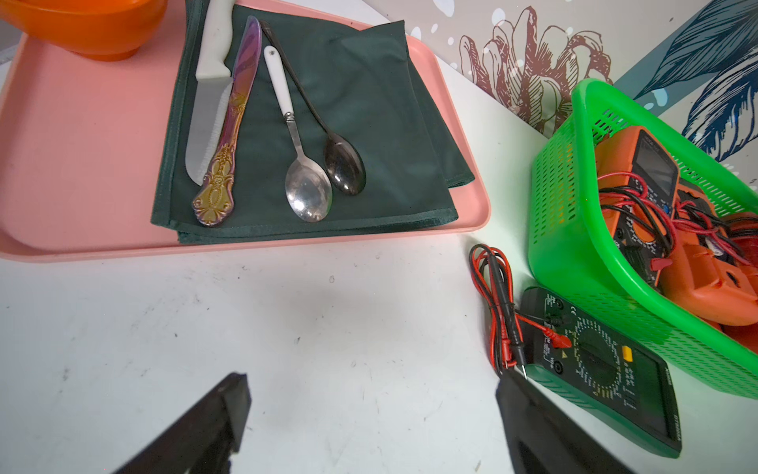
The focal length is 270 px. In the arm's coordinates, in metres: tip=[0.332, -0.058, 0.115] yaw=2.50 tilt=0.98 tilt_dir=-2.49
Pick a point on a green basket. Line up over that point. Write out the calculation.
Green basket: pixel (577, 262)
Going straight down, the gripper lands at: (318, 376)
Gap right in the image ≈ 0.206 m
Gap up in the image ≈ 0.082 m
Image right, in the arm's axes = (cos(yaw), sin(yaw)) = (cos(2.50), sin(2.50)) = (-0.801, 0.598)
Image up, in the arm's axes = (-sin(yaw), cos(yaw)) = (-0.598, -0.801)
Move = gap right · image right + gap up · image up = 0.206 · (-0.801, 0.598) + 0.082 · (-0.598, -0.801) = (-0.214, 0.058) m
Goal = tip + move = (0.332, -0.058) + (-0.214, 0.058) = (0.118, 0.000) m
Distance to move = √((-0.214)² + 0.058²) = 0.222 m
Already lined up (within 0.02 m)? 0.222 ≥ 0.02, so no
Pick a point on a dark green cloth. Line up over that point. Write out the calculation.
Dark green cloth: pixel (356, 71)
Going straight down, the gripper lands at: (318, 376)
Gap right in the image ≈ 0.015 m
Gap up in the image ≈ 0.284 m
Image right, in the arm's axes = (cos(yaw), sin(yaw)) = (cos(2.50), sin(2.50)) = (-0.801, 0.598)
Image up, in the arm's axes = (-sin(yaw), cos(yaw)) = (-0.598, -0.801)
Move = gap right · image right + gap up · image up = 0.015 · (-0.801, 0.598) + 0.284 · (-0.598, -0.801) = (-0.182, -0.219) m
Goal = tip + move = (0.332, -0.058) + (-0.182, -0.219) = (0.150, -0.277) m
Distance to move = √((-0.182)² + (-0.219)²) = 0.285 m
Already lined up (within 0.02 m)? 0.285 ≥ 0.02, so no
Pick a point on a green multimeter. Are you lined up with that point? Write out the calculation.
Green multimeter: pixel (606, 374)
Going straight down, the gripper lands at: (318, 376)
Gap right in the image ≈ 0.251 m
Gap up in the image ≈ -0.001 m
Image right, in the arm's axes = (cos(yaw), sin(yaw)) = (cos(2.50), sin(2.50)) = (-0.801, 0.598)
Image up, in the arm's axes = (-sin(yaw), cos(yaw)) = (-0.598, -0.801)
Move = gap right · image right + gap up · image up = 0.251 · (-0.801, 0.598) + (-0.001) · (-0.598, -0.801) = (-0.200, 0.151) m
Goal = tip + move = (0.332, -0.058) + (-0.200, 0.151) = (0.132, 0.093) m
Distance to move = √((-0.200)² + 0.151²) = 0.251 m
Lined up (within 0.02 m)? 0.251 ≥ 0.02, so no
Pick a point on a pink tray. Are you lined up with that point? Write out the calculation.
Pink tray: pixel (83, 111)
Going straight down, the gripper lands at: (318, 376)
Gap right in the image ≈ -0.183 m
Gap up in the image ≈ 0.162 m
Image right, in the arm's axes = (cos(yaw), sin(yaw)) = (cos(2.50), sin(2.50)) = (-0.801, 0.598)
Image up, in the arm's axes = (-sin(yaw), cos(yaw)) = (-0.598, -0.801)
Move = gap right · image right + gap up · image up = -0.183 · (-0.801, 0.598) + 0.162 · (-0.598, -0.801) = (0.050, -0.239) m
Goal = tip + move = (0.332, -0.058) + (0.050, -0.239) = (0.382, -0.297) m
Distance to move = √(0.050² + (-0.239)²) = 0.244 m
Lined up (within 0.02 m)? 0.244 ≥ 0.02, so no
